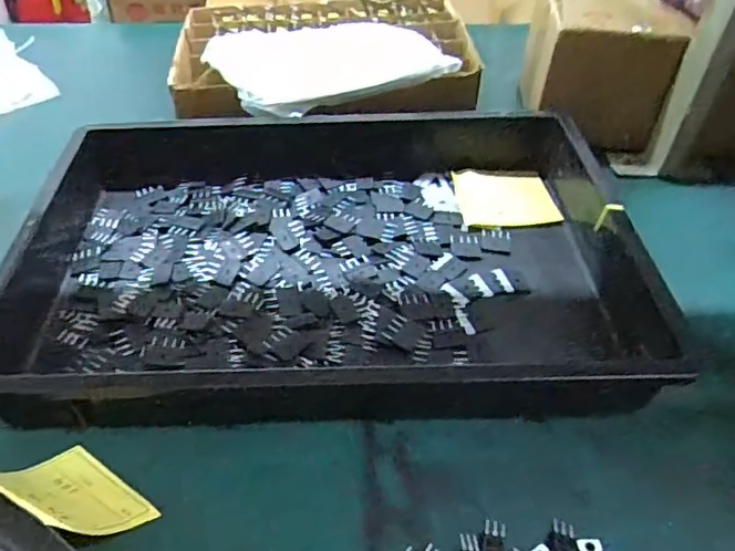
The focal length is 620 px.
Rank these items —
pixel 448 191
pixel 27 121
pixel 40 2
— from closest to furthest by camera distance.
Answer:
pixel 448 191 → pixel 27 121 → pixel 40 2

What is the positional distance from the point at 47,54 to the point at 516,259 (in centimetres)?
87.7

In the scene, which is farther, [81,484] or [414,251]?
[414,251]

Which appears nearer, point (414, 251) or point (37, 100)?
point (414, 251)

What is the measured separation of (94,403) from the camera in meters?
0.49

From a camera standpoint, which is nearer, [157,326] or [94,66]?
[157,326]

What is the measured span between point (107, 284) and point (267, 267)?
15.5 cm

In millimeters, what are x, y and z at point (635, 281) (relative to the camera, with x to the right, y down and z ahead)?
(229, 5, 542)

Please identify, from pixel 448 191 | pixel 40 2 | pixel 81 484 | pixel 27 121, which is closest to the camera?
pixel 81 484

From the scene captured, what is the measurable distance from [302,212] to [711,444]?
42.8 cm

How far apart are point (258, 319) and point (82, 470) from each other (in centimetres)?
18.5

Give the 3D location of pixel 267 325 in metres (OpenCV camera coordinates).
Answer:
(-0.089, 0.045, 0.544)

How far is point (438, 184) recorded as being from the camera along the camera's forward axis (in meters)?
0.72

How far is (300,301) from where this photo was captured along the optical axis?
0.57 metres

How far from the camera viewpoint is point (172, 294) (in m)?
0.57

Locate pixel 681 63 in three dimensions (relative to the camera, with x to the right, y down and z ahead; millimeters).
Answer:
(352, -238, 716)

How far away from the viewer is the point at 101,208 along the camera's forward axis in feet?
2.23

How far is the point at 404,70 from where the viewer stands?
2.517ft

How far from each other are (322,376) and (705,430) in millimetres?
297

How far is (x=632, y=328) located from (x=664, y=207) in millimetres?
583

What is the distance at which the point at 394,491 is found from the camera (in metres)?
0.46

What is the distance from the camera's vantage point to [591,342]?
1.787ft

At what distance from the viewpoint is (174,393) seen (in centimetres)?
50.4
